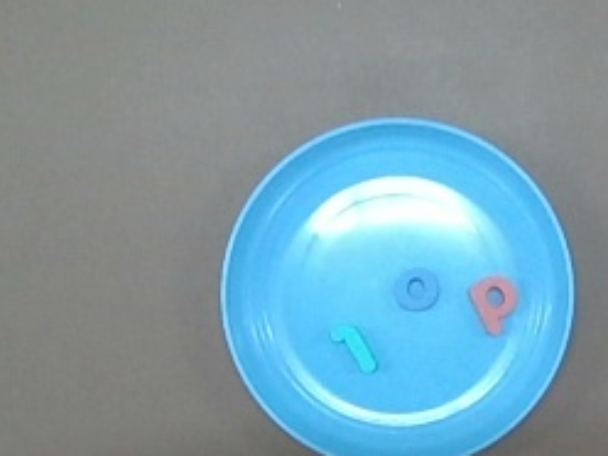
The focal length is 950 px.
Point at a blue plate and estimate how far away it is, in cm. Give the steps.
Pixel: (334, 243)
Endpoints: (219, 295), (574, 295)
Span in the image = 574 − 219 = 355 px
Actual span ≈ 19.9 cm
Depth = focal length × actual span ÷ span in the image = 950 × 19.9 ÷ 355 = 53.3 cm
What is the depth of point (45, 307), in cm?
56.0
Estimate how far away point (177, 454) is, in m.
0.567
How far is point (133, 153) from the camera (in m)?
0.550
